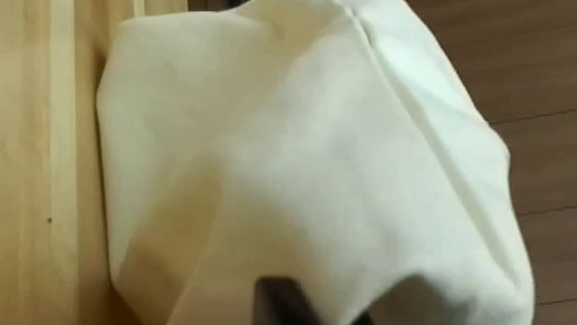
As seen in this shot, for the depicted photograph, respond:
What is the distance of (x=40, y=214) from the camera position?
0.269 m

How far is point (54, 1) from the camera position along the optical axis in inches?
13.53

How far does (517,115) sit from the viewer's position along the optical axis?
3.416m

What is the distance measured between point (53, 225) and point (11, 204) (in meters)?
0.034

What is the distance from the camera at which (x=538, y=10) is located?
3689mm

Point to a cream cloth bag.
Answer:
[256, 166]

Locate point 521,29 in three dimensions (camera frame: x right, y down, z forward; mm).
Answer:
(944, -537, 3641)

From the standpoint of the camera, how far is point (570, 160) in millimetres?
3295

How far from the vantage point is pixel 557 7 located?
3693 mm

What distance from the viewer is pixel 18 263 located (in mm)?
241

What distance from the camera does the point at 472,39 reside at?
3.628 metres

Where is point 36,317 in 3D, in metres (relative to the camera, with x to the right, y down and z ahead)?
(-0.079, 0.048, 0.247)
